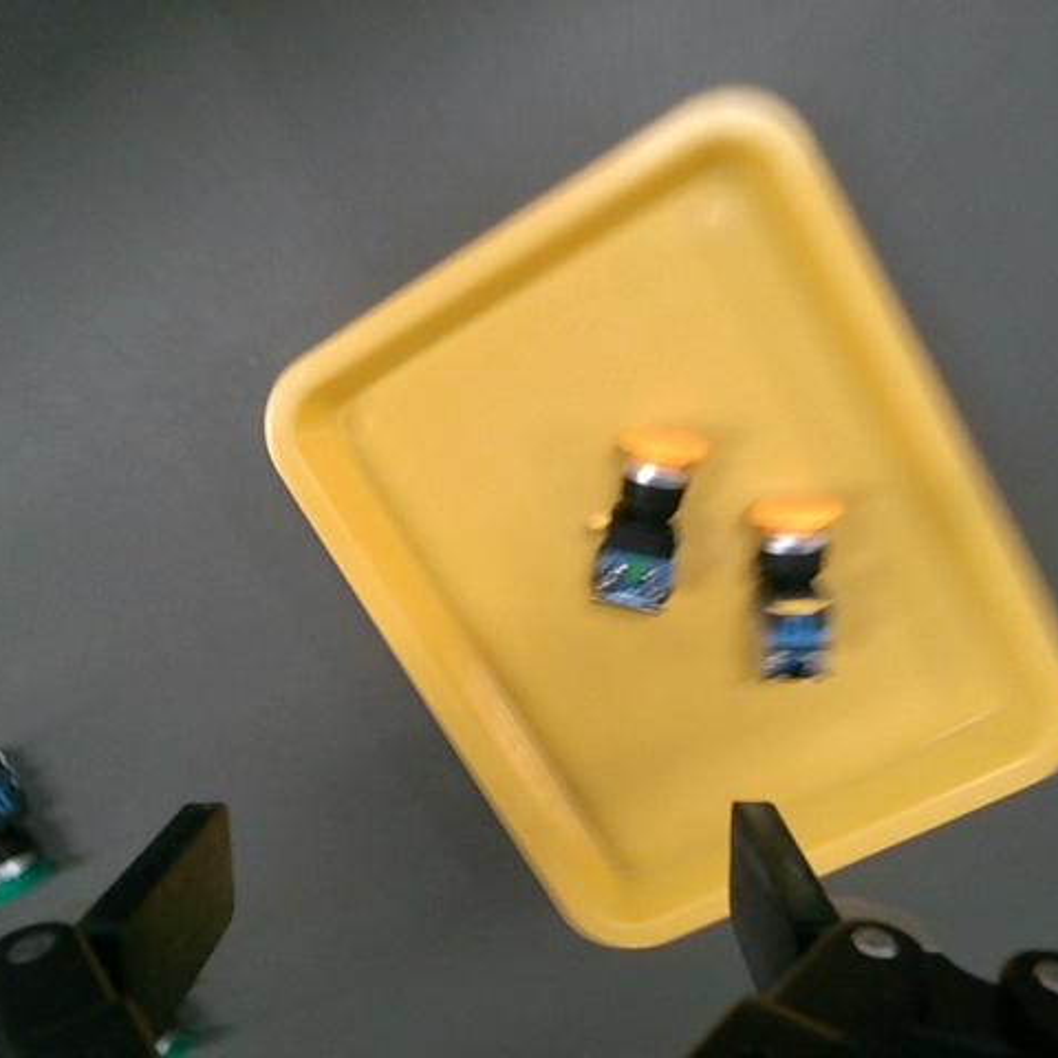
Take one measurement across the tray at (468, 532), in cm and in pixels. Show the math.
Actual span ~ 33.2 cm
Edges: (503, 223), (842, 867)
Apparent span = sqrt((842 - 503)**2 + (867 - 223)**2) = 728 px
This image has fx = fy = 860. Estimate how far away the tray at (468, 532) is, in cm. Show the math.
Distance from the camera = focal length * actual span / apparent span = 860 * 33.2 / 728 = 39.2 cm
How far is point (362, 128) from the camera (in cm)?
38.8
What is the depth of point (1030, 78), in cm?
35.4
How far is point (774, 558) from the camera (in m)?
0.387
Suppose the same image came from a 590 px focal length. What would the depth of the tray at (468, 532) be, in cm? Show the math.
Distance from the camera = focal length * actual span / apparent span = 590 * 33.2 / 728 = 26.9 cm
